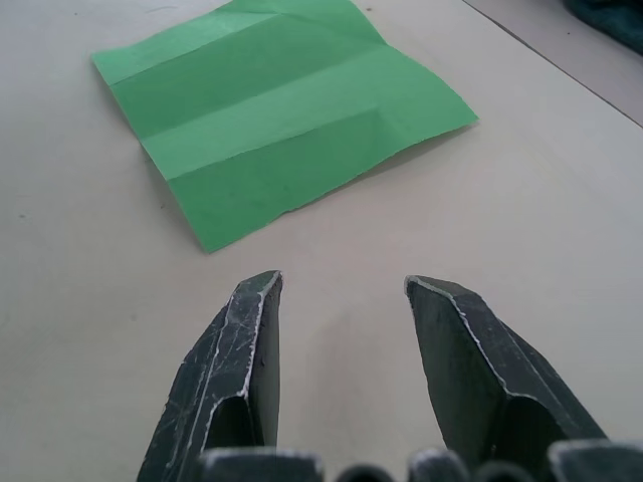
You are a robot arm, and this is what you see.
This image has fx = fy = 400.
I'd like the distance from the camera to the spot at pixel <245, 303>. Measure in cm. 7.5 centimetres.
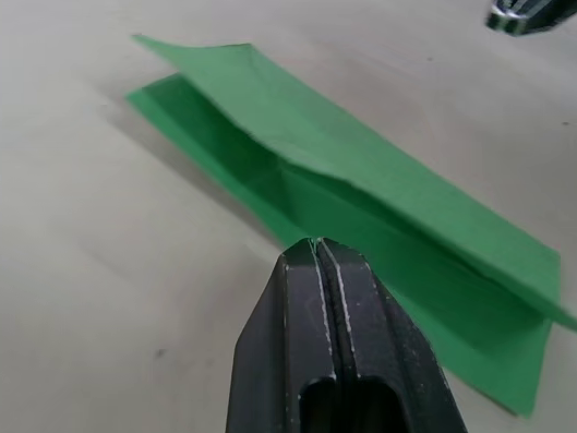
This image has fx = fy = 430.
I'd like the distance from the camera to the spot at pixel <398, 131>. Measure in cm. 18.8 centimetres.
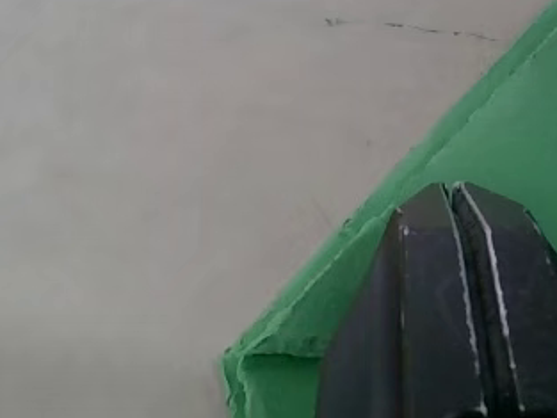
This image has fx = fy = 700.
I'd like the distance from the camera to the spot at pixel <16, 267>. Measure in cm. 11.3 centimetres.
